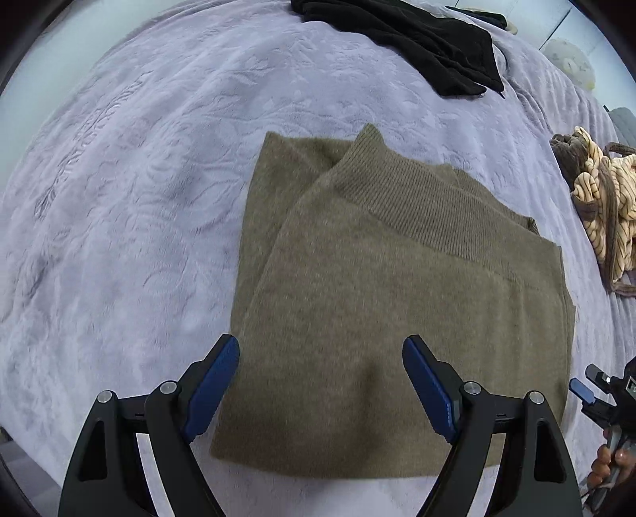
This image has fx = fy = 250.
* **depth of point (298, 440) (inches):** 5
* **Distance (point (377, 395), point (373, 184)) (inches):** 6
* **point (480, 100) distance to camera (inches):** 12
* **shallower of point (377, 395) and point (373, 184):** point (377, 395)
* **camera-to-point (140, 106) distance (inches):** 7
* **lens-to-point (147, 108) distance (inches):** 7
* **3D distance between point (140, 106) and point (298, 440) (inches):** 14
